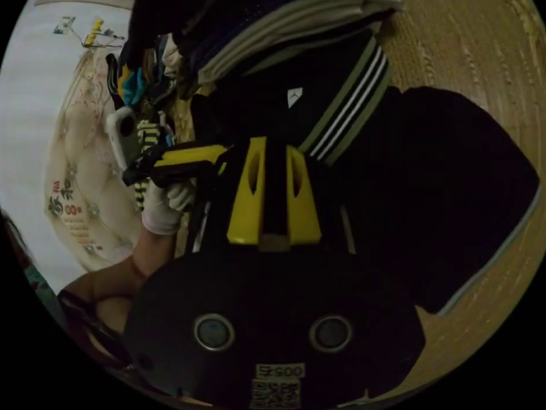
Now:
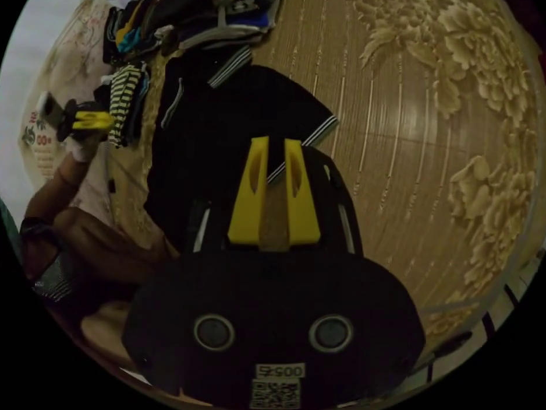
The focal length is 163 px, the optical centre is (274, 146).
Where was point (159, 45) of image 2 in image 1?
[174, 86]
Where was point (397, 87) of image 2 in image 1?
out of view
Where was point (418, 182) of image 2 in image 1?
out of view
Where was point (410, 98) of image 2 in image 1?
out of view
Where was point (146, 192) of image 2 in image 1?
hidden
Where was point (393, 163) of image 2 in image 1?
out of view
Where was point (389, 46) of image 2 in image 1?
out of view
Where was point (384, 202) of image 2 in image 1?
out of view
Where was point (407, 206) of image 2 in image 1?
out of view
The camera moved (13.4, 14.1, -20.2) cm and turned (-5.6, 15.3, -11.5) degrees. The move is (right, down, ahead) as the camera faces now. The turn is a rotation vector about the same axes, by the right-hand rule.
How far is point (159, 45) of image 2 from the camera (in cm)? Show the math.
Match in image 1: (174, 86)
Lens distortion: too large to triangulate
Depth by eye ≈ 54.4 cm
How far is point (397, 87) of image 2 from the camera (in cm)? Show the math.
Match in image 1: out of view, so can't triangulate
Depth by eye ≈ 23.9 cm
